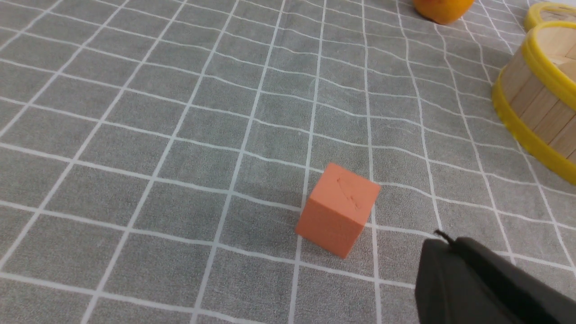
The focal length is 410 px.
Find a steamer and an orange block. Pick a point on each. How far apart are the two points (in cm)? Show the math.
Steamer: pixel (536, 95), depth ≈ 35.9 cm
Orange block: pixel (339, 209), depth ≈ 22.5 cm
Gap across the image ≈ 20.8 cm
Depth gap = 35.9 - 22.5 = 13.4 cm
Total distance = √(gap across the image² + depth gap²) = √(20.8² + 13.4²) = 24.7 cm
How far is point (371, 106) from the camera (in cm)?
36.7
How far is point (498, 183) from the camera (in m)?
0.333
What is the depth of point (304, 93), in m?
0.356
